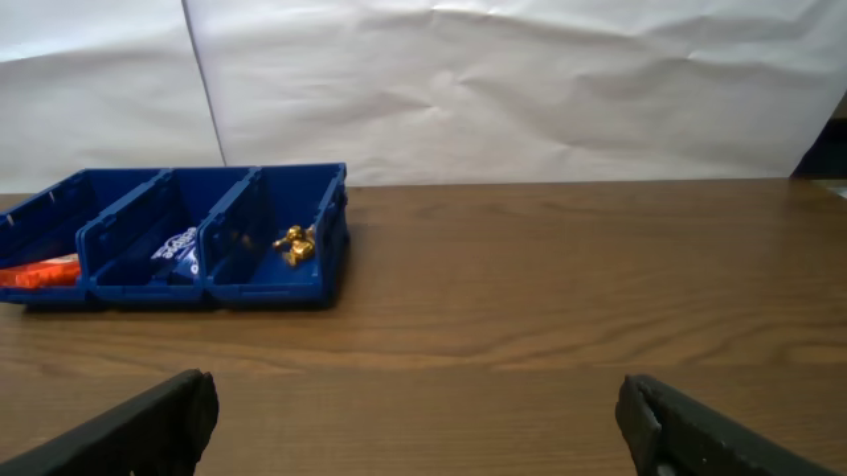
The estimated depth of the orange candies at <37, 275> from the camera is 38 centimeters.
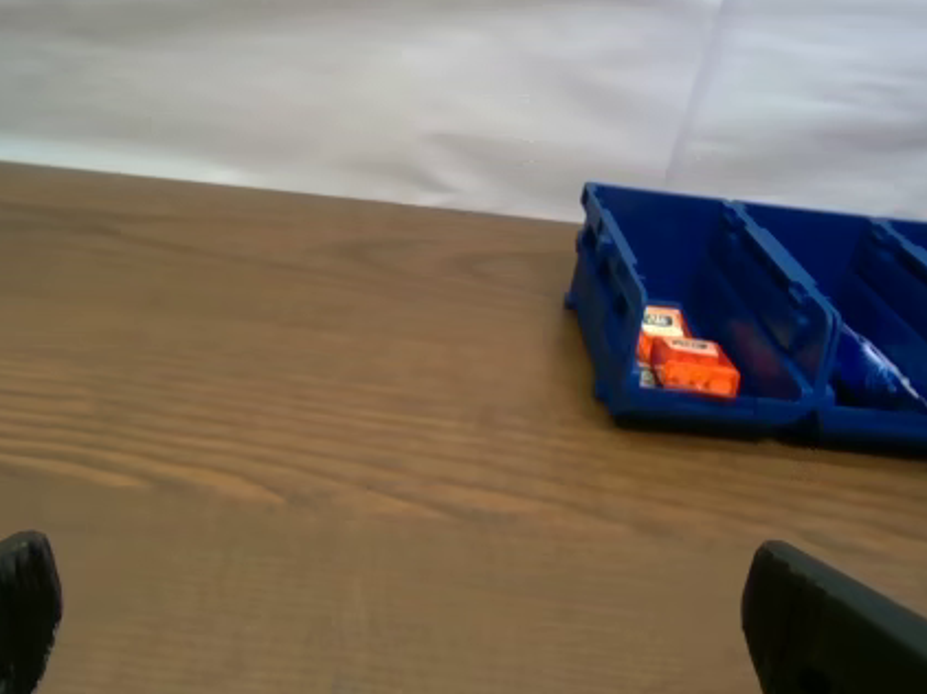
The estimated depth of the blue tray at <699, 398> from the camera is 36 centimeters.
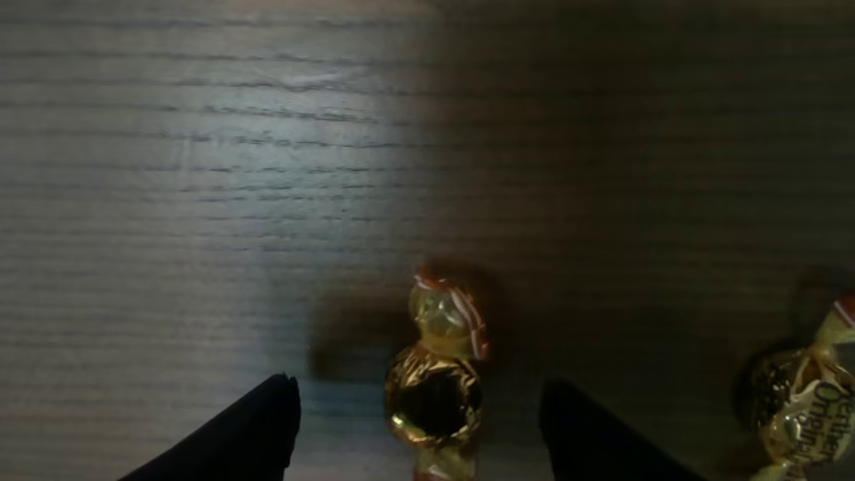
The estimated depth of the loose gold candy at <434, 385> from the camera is 9 centimeters.
